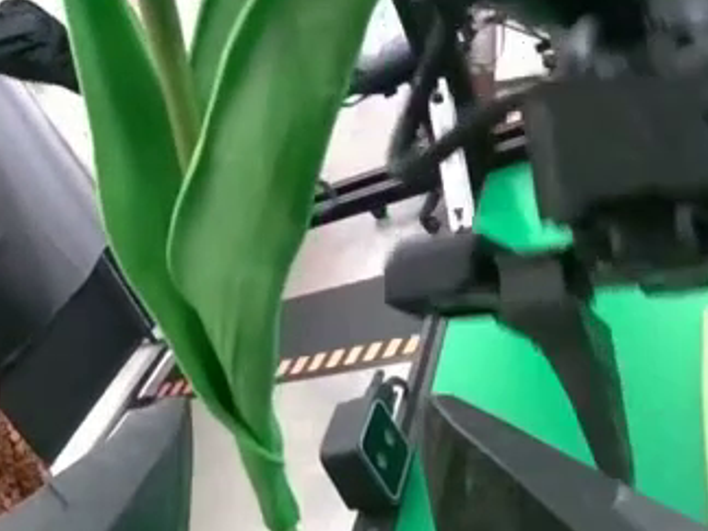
i need the depth for the point at (151, 383)
=> Around 98.4 inches.
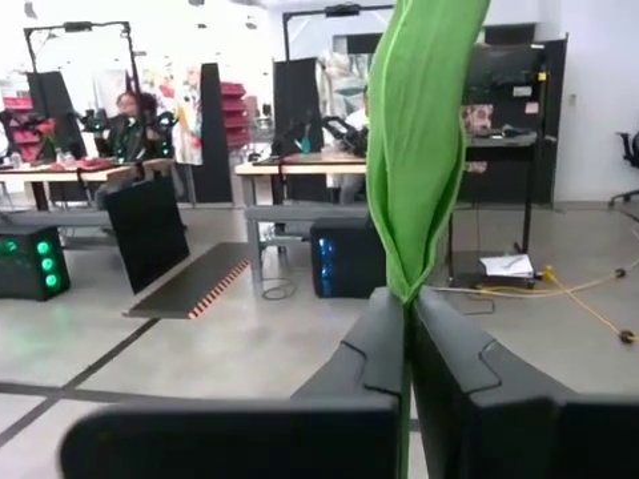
i need the depth for the green leaf @ (424, 133)
=> Around 3.6 inches.
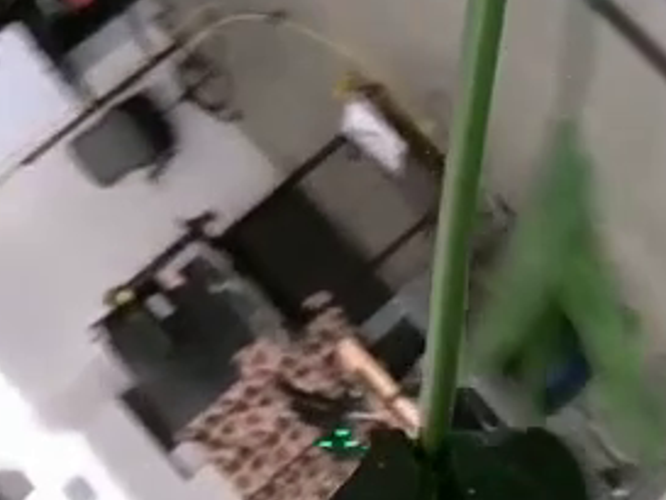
i need the depth for the point at (176, 8)
=> Around 195.0 inches.
